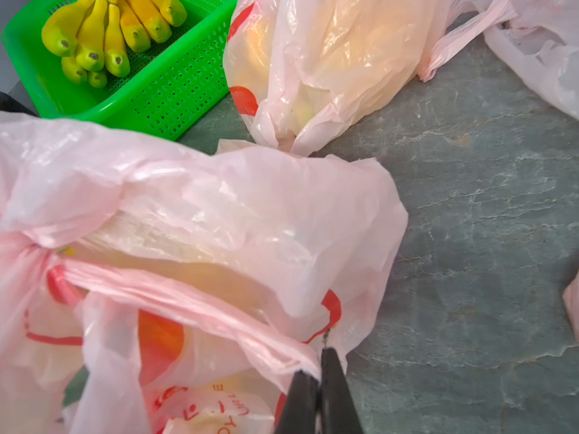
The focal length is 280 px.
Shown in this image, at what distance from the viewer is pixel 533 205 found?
207 millimetres

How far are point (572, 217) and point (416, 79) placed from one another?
18.9 centimetres

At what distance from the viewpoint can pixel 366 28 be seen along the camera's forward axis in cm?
20.2

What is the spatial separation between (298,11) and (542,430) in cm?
29.8

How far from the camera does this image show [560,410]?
160 mm

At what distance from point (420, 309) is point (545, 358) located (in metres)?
0.080

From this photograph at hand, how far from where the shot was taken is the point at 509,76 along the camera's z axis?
0.258m

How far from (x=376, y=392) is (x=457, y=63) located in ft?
1.019

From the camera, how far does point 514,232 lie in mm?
205

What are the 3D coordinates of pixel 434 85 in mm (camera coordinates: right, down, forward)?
(156, -132, 282)

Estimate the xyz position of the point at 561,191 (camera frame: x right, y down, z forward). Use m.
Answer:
(0.220, -0.019, 0.204)

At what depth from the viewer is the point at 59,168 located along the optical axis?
0.323 feet

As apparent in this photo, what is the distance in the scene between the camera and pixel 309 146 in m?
0.252

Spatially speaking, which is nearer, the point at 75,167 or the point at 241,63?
the point at 75,167

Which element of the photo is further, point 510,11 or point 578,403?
point 510,11

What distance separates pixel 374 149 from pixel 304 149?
0.074 m

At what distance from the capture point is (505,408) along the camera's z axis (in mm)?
169

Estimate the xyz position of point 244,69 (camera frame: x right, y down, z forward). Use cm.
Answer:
(-4.2, -13.5, 27.6)

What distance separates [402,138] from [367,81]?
0.077 m

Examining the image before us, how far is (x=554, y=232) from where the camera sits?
195 mm

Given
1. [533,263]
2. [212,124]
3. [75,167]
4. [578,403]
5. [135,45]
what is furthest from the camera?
[135,45]

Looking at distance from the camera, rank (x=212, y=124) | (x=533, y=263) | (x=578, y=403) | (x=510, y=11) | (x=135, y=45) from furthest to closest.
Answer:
(x=135, y=45) > (x=212, y=124) > (x=510, y=11) > (x=533, y=263) > (x=578, y=403)

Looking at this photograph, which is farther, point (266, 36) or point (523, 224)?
point (266, 36)
